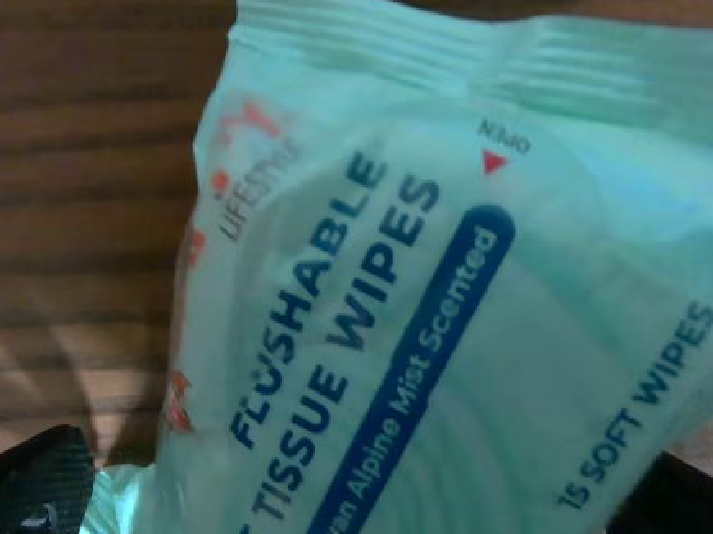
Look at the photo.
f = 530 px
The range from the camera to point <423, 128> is 4.9 centimeters.
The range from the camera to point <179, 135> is 8.3 centimeters.
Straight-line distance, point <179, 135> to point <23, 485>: 5.7 centimeters.
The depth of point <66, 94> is 8.1 centimeters.
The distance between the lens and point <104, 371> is 9.5 centimeters.
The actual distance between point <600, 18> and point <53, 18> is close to 8.3 centimeters.
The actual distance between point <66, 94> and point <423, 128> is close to 6.2 centimeters.
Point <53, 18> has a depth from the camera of 7.7 centimeters.
